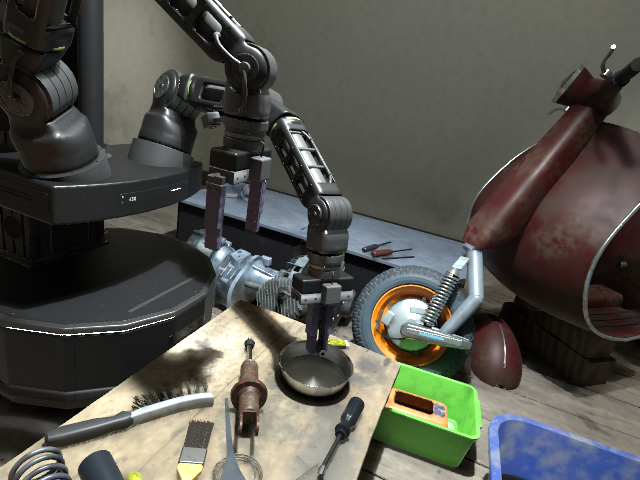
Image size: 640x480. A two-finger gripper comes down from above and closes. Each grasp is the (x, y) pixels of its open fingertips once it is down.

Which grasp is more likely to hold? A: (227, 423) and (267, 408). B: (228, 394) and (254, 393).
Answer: A

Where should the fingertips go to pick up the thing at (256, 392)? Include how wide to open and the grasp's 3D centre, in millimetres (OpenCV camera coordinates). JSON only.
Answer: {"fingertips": [[231, 418], [263, 418]], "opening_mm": 52, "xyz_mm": [-119, 294, 705]}

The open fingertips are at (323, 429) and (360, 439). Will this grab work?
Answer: Yes

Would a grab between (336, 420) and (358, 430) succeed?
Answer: Yes

